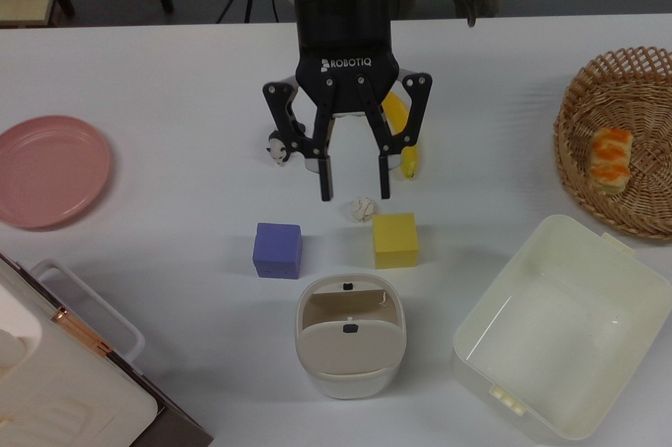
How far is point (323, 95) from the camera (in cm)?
48.3
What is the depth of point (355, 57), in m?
0.479
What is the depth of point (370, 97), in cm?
48.1
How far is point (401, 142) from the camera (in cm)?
49.9
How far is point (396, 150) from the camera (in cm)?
50.2
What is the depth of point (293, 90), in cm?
49.8
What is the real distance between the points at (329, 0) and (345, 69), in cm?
5.5
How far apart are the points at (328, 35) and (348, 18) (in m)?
0.019
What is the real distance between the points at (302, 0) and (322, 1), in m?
0.019
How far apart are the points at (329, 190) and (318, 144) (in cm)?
4.3
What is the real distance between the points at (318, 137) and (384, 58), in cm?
8.3
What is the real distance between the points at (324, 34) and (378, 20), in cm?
4.3
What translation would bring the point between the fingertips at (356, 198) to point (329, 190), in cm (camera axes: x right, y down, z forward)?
-2.3, -0.7, 0.0
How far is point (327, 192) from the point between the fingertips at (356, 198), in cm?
2.6
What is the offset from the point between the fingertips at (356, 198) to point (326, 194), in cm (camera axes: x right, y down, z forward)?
-2.5, -0.3, -1.0
